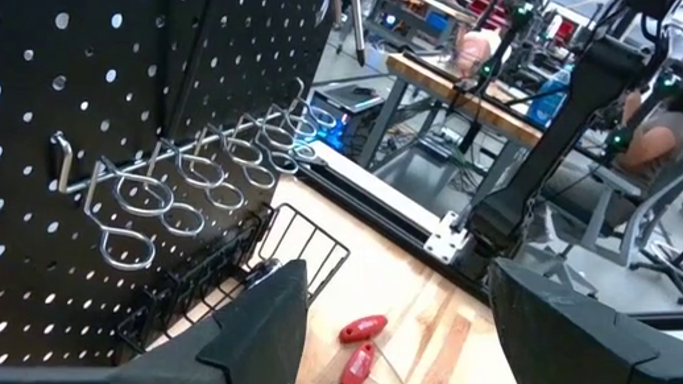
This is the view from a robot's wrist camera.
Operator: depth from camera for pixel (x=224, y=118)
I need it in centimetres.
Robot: 31.0
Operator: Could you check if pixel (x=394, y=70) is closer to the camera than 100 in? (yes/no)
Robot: yes
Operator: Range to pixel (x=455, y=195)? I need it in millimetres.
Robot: 2995
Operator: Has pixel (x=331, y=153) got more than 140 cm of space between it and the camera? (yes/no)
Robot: no
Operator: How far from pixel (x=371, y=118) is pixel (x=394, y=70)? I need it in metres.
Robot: 0.399
